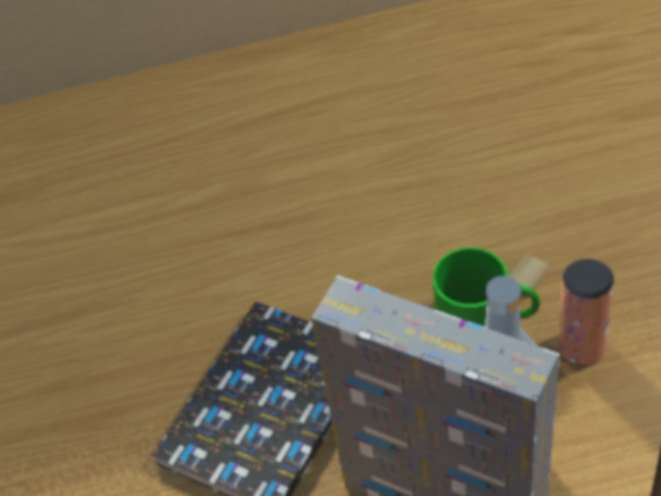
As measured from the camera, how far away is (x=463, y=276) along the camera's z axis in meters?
1.412

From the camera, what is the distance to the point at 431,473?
1.177m

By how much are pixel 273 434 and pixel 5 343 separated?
37.0 centimetres

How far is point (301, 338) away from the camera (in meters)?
1.402

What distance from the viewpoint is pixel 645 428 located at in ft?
4.289

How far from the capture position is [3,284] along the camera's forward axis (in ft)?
5.005

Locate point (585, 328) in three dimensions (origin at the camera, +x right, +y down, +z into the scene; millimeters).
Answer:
(273, 87, 1305)

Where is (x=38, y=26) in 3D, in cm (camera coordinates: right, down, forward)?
(-39.5, -30.1, 164.8)

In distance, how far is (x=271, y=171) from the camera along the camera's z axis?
62.92 inches

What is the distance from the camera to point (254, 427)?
133.5 centimetres

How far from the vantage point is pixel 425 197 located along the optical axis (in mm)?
1543

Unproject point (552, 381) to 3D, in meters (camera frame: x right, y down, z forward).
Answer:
(0.186, 0.112, 1.025)

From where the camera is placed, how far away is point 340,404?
1.162 m

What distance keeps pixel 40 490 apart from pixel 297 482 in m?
0.286
